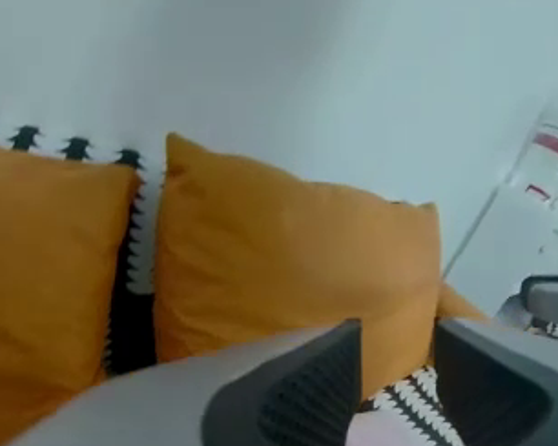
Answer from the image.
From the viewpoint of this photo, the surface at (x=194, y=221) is 31 cm away.
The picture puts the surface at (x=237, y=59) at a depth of 36 cm.
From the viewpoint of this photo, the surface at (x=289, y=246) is 34 cm away.
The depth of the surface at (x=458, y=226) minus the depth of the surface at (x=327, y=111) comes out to 49 cm.
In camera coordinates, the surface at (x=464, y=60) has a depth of 49 cm.
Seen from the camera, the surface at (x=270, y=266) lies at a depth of 33 cm.
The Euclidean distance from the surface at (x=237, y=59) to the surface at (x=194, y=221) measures 22 cm.
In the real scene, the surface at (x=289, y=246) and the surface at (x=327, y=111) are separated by 26 cm, point to point.
